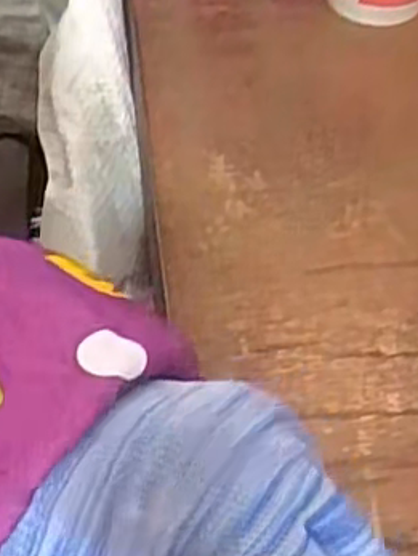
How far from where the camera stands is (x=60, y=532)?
0.608 ft

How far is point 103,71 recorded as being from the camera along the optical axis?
18.46 inches

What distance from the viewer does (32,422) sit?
0.194 meters

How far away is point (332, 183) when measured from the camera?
0.424 metres

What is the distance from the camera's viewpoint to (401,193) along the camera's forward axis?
0.424 meters

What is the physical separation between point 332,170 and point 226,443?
0.265 m

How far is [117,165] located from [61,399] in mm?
270

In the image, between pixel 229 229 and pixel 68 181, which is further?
pixel 68 181

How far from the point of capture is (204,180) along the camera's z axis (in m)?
0.429

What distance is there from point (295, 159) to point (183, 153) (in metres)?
0.053

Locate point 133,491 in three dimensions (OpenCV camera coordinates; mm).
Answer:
(-15, 43, 181)

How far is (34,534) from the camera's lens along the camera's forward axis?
18.8cm

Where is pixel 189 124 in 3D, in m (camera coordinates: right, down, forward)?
(-0.010, -0.074, 0.461)

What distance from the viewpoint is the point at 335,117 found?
0.460m

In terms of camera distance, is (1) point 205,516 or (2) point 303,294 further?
(2) point 303,294

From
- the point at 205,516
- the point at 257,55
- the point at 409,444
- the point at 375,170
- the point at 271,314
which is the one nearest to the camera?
the point at 205,516

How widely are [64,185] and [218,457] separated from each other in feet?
1.010

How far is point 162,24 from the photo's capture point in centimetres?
50.9

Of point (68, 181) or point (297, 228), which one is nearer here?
point (297, 228)

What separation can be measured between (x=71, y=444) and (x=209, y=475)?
0.105ft

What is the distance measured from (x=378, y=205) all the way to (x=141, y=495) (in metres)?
0.265

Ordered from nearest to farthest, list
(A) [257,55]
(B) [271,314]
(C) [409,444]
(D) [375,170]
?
(C) [409,444]
(B) [271,314]
(D) [375,170]
(A) [257,55]

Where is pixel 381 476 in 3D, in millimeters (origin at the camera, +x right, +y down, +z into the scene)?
(62, 71, 326)
